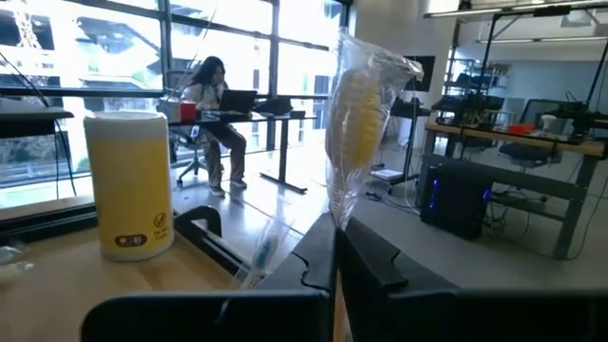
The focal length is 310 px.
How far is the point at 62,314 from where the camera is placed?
1.159 ft

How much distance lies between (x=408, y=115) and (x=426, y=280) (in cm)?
344.6

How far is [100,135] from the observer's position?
1.336 ft

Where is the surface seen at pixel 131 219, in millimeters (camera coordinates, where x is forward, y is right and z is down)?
(447, -261, 72)

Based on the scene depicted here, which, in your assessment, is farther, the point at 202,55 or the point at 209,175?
the point at 202,55

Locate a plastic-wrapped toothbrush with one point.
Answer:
(356, 104)

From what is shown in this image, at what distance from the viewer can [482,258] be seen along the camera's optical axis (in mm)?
2182

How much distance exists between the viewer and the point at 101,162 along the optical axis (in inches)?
16.50

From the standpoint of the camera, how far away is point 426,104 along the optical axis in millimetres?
3446

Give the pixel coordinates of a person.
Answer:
(214, 104)

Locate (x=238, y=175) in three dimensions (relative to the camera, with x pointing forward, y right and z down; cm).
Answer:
(334.2, -77.3, 5.0)

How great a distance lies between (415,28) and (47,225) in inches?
190.67

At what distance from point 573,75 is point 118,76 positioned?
4638 millimetres

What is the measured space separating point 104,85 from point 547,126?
405.8cm

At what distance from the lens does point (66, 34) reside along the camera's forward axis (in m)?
2.87

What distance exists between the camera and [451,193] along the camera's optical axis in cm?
259.6

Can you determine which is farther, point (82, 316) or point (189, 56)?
point (189, 56)

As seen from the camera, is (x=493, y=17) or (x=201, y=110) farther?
(x=493, y=17)

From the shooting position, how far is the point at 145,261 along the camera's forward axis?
467 mm
